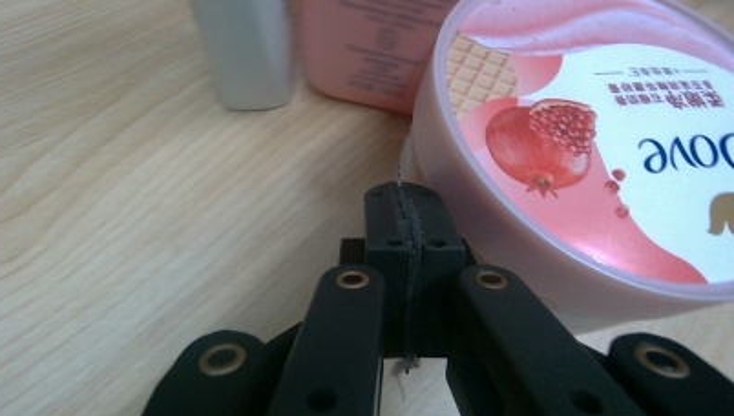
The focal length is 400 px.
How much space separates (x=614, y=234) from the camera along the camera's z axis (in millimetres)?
78

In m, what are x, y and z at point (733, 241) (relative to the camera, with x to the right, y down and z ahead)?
(0.080, 0.007, 0.087)

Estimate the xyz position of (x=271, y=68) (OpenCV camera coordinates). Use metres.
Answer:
(-0.034, -0.050, 0.141)

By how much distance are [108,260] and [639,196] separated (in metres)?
0.153

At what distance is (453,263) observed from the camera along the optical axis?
0.253ft

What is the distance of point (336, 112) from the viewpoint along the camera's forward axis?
172mm

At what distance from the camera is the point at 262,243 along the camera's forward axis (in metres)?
0.142

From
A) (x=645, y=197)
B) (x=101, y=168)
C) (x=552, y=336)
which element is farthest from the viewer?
(x=101, y=168)

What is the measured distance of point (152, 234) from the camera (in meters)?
0.137

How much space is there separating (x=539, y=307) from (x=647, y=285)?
3.7cm

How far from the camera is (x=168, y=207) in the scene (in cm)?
14.3

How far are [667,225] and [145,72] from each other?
18.9 centimetres

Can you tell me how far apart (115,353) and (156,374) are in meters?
0.014

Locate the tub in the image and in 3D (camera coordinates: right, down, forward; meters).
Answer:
[605,157], at (0.051, -0.011, 0.085)

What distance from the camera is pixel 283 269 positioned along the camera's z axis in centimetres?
13.8

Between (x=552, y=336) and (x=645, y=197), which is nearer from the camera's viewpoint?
(x=552, y=336)

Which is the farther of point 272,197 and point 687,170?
point 272,197

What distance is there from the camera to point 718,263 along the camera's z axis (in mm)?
88
